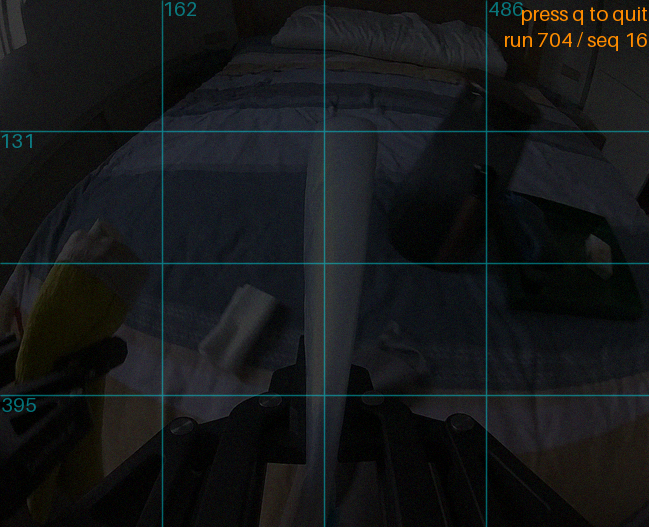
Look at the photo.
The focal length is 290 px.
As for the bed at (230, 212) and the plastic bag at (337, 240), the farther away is the bed.
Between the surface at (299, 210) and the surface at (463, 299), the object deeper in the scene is the surface at (299, 210).
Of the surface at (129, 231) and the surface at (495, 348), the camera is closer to the surface at (495, 348).
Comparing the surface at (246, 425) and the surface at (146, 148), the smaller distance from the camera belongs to the surface at (246, 425).
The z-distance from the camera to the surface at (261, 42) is 115.1 cm.
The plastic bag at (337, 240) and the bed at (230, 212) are 37.4 cm apart.
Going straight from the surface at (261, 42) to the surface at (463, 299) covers 152.3 cm.
